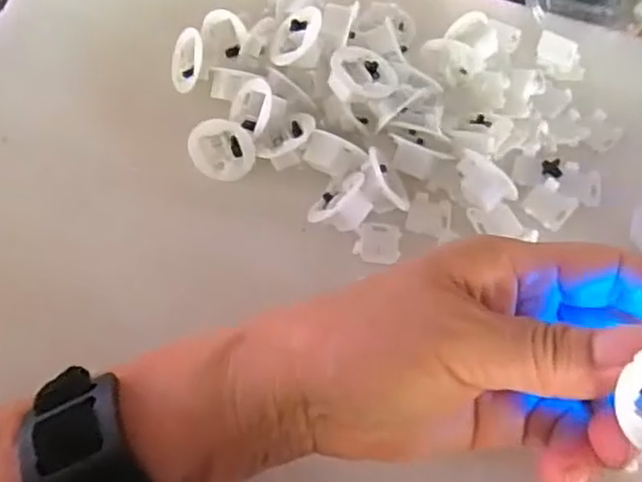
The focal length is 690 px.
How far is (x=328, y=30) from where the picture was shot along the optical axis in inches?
13.40

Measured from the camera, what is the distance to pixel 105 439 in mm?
212

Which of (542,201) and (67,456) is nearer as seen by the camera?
(67,456)

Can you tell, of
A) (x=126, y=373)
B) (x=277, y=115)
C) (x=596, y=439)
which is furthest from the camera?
(x=277, y=115)

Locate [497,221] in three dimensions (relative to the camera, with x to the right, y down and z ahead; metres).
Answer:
(0.081, -0.010, 0.331)

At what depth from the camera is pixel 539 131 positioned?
355 millimetres

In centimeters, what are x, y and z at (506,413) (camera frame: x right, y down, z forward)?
(6.0, 5.6, 23.7)

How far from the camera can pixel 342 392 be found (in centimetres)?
21.7

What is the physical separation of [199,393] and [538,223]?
19.0 centimetres

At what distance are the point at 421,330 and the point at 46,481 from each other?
4.95 inches

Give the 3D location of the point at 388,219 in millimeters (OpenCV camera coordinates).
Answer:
(32, -11, 332)

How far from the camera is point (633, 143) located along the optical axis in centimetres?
36.5

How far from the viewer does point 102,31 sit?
0.359 meters

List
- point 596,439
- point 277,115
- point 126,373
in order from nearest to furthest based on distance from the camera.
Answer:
point 596,439 < point 126,373 < point 277,115

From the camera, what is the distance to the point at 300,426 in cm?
23.1

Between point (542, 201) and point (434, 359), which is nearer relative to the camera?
point (434, 359)

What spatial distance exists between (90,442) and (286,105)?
0.191 metres

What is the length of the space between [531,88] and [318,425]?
218mm

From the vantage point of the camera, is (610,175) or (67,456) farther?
(610,175)

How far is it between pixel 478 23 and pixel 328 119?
9.3 centimetres

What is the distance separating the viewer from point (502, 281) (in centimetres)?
22.7

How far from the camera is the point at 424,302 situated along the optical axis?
218 millimetres

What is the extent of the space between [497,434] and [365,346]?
0.060 metres
